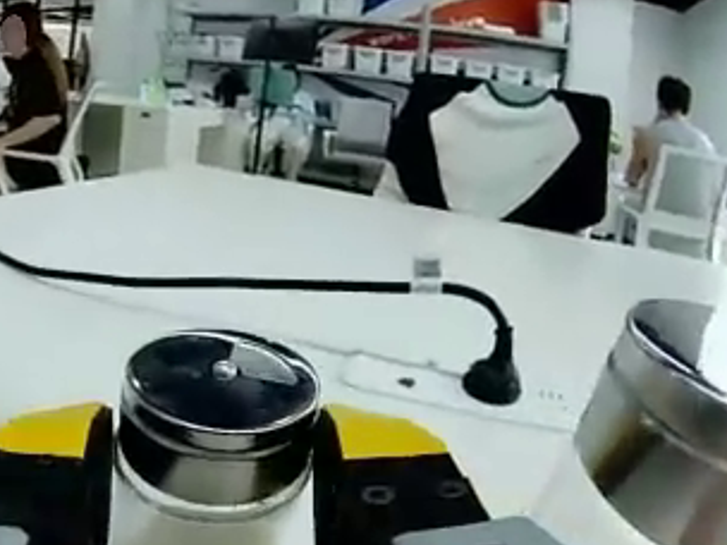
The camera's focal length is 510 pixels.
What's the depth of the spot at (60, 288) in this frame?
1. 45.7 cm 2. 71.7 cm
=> 1. 45.7 cm
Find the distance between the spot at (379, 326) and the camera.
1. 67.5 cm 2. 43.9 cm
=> 2. 43.9 cm
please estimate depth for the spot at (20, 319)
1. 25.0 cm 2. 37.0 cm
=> 2. 37.0 cm
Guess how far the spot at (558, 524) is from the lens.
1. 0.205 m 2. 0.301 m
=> 1. 0.205 m
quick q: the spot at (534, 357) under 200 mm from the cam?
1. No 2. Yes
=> 1. No
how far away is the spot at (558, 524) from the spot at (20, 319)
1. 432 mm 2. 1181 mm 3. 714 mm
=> 1. 432 mm
